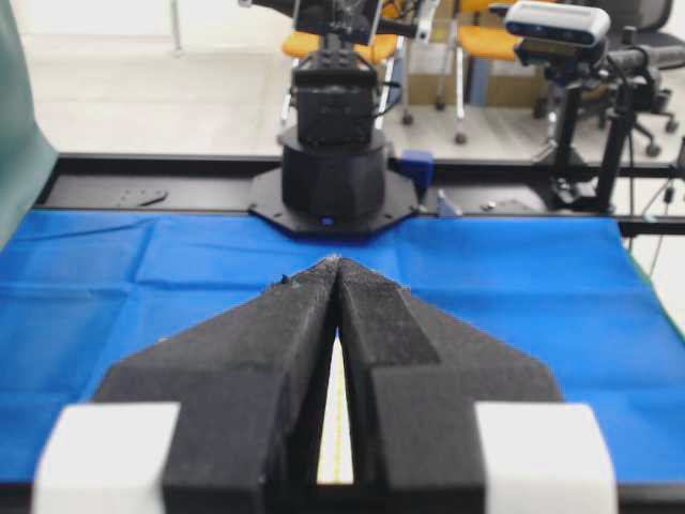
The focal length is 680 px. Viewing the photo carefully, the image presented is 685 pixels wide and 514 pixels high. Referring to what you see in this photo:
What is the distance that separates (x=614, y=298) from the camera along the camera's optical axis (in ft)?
2.219

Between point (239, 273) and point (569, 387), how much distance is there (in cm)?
34.2

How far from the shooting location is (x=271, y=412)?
0.080m

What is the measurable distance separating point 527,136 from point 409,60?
69.0cm

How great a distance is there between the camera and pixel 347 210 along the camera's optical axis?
2.570ft

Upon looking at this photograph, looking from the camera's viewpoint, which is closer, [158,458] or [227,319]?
[158,458]

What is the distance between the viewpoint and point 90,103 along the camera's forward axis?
361.8cm

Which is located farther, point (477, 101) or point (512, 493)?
point (477, 101)

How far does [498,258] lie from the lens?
2.438 ft

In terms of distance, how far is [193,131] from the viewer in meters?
3.261

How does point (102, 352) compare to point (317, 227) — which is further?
point (317, 227)

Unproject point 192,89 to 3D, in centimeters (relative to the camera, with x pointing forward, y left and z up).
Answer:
(383.8, 78.0, 92.2)

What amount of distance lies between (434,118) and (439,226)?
2.643m

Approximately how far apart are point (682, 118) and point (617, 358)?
9.298 feet

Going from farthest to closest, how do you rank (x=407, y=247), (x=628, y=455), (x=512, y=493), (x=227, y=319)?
(x=407, y=247)
(x=628, y=455)
(x=227, y=319)
(x=512, y=493)

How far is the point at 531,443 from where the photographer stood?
7.3 centimetres

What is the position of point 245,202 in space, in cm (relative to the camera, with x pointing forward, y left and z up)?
(86.5, 10.8, 6.4)

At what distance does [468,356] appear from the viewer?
0.319 feet

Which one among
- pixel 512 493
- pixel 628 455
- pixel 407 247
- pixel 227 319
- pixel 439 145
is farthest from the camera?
pixel 439 145

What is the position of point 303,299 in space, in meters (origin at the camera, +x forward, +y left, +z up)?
(0.124, 0.005, -0.008)

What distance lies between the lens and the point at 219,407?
0.257 ft

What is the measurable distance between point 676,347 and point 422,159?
40.0cm

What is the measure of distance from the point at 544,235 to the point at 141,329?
46.1cm
